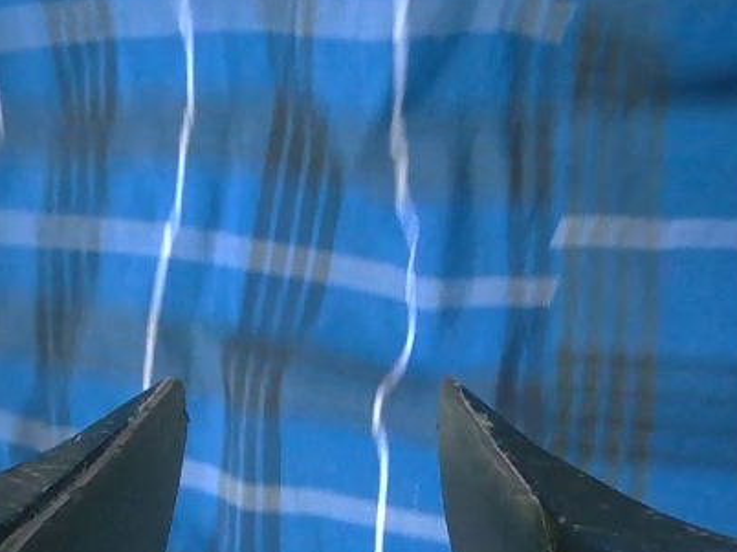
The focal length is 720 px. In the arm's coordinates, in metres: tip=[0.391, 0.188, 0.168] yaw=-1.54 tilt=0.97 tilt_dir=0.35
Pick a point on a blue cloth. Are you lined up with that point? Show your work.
Blue cloth: pixel (308, 149)
Going straight down, the gripper lands at: (479, 369)
Error right in the picture ≈ -0.074 m
Error up in the picture ≈ 0.093 m
Picture right, in the arm's axes = (cos(yaw), sin(yaw)) = (cos(-1.54), sin(-1.54)) = (0.031, -1.000)
Picture up, in the arm's axes = (-sin(yaw), cos(yaw)) = (1.000, 0.031)
Move = error right · picture right + error up · picture up = -0.074 · (0.031, -1.000) + 0.093 · (1.000, 0.031) = (0.091, 0.077) m
Target = tip + move = (0.391, 0.188) + (0.091, 0.077) = (0.482, 0.265) m
Distance to move = √(0.091² + 0.077²) = 0.119 m
Lined up (within 0.02 m)? 0.119 ≥ 0.02, so no
